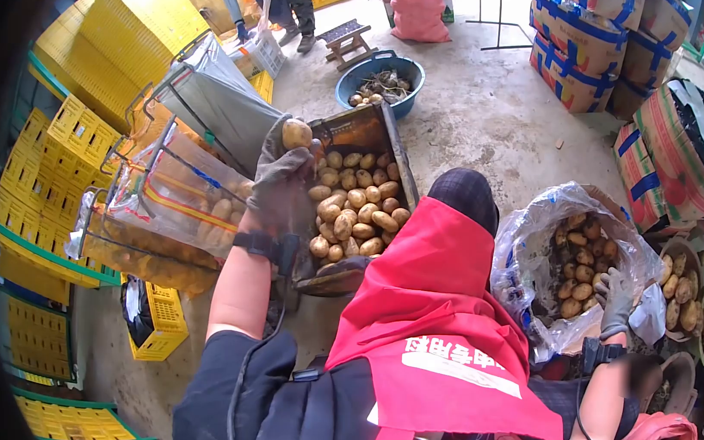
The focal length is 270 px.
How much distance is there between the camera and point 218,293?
1.172 feet

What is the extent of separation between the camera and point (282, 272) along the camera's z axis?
41.3 cm

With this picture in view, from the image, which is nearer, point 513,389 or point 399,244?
point 513,389

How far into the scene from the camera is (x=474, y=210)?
0.438m

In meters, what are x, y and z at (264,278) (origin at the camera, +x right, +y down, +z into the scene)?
(-0.138, 0.090, 0.393)

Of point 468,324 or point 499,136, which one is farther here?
point 499,136

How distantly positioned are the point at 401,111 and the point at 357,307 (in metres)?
0.846

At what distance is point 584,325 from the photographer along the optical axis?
0.436m

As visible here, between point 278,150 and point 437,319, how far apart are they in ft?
1.262

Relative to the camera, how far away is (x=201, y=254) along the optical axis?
109.7 centimetres

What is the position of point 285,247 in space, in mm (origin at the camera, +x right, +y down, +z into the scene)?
(-108, 44, 420)

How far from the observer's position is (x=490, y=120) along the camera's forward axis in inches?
39.30

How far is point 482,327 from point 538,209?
37.1 centimetres

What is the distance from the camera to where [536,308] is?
0.674m

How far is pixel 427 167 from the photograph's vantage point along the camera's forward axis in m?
1.006

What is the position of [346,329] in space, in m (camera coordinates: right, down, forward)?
(-0.015, 0.217, 0.495)

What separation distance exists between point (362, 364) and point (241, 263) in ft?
0.745

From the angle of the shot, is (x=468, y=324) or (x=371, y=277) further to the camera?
(x=371, y=277)

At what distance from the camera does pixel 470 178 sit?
1.466 ft

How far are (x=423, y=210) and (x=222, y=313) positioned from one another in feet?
1.291

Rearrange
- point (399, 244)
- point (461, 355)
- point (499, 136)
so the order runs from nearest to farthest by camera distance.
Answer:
point (461, 355) → point (399, 244) → point (499, 136)

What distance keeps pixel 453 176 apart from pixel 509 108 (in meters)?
0.865

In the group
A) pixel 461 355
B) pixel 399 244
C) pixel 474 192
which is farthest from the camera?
pixel 399 244
